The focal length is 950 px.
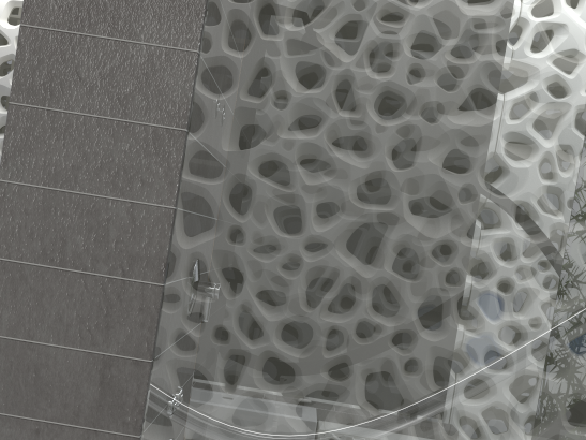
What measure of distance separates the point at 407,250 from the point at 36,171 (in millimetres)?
648

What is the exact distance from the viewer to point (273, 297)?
1619mm

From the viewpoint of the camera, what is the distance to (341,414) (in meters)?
1.61

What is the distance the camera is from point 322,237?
162 cm

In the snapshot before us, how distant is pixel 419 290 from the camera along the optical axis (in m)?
1.62

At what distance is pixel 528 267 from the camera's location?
161 centimetres

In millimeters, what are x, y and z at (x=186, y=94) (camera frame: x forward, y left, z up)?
(1628, 180, 211)

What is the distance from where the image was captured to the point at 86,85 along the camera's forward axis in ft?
5.35

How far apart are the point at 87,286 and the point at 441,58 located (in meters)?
0.71

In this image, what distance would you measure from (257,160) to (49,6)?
44 centimetres

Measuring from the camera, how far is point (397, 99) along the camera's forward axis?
1624mm

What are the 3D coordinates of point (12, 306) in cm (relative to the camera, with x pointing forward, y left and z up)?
(162, 49, -15)

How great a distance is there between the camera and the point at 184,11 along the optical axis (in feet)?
5.35

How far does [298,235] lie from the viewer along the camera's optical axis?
1.62 m

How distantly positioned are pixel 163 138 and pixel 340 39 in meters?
0.34

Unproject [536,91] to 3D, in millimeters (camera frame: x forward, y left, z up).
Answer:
(1623, -406, 212)

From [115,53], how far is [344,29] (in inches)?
15.4

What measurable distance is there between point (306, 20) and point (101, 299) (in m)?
0.59
